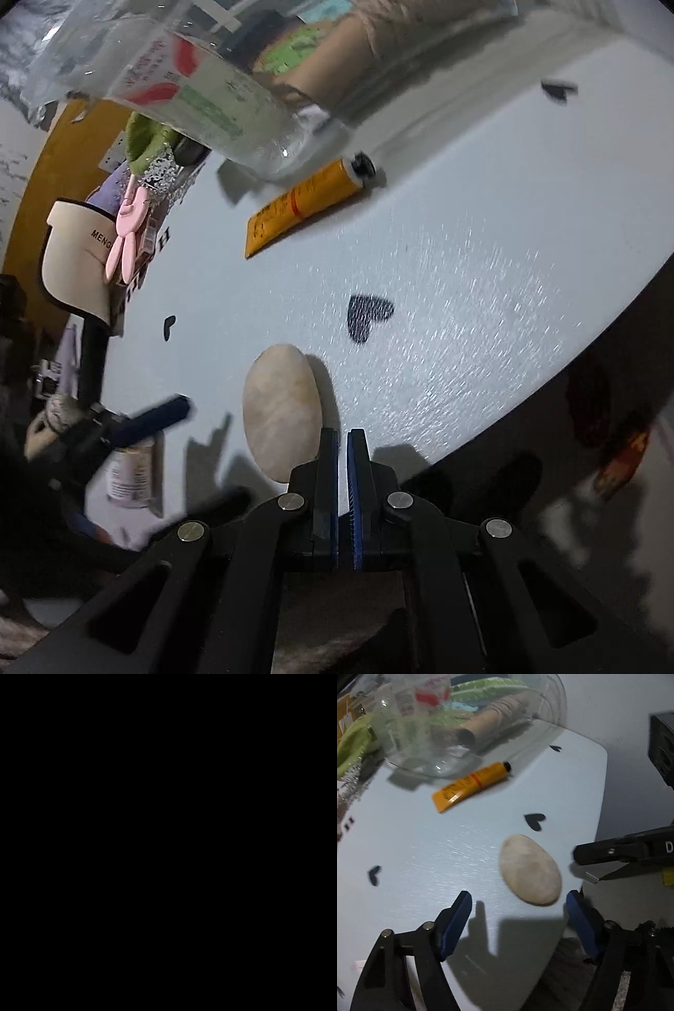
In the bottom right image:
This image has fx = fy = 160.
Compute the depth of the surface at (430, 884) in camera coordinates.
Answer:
It's 140 millimetres away.
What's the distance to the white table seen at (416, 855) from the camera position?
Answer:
It's 152 millimetres away.
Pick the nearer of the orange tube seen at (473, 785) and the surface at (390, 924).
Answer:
The nearer one is the surface at (390, 924).
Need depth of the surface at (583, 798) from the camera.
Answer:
Its depth is about 201 millimetres.
